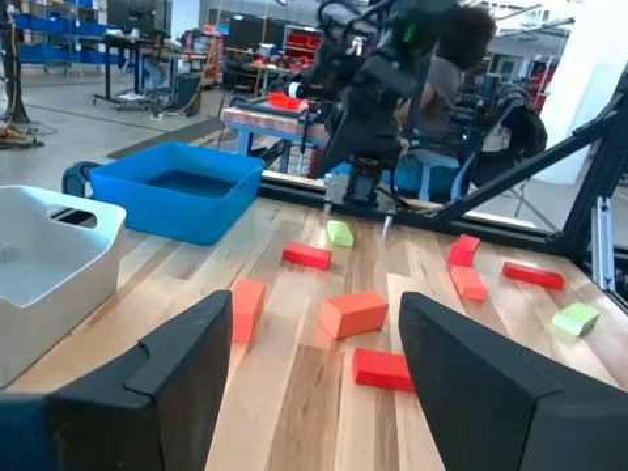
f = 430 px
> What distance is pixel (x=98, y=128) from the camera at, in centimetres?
The camera is 411.4 cm from pixel (x=98, y=128).
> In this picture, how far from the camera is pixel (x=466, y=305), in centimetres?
About 52.1 cm from the camera.
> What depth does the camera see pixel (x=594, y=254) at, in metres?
I'd say 0.680 m.
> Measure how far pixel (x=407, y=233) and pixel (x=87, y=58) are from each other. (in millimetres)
About 4683 mm, straight-line.
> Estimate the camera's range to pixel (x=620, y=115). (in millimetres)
The depth is 653 mm.
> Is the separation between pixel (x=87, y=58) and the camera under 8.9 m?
Yep
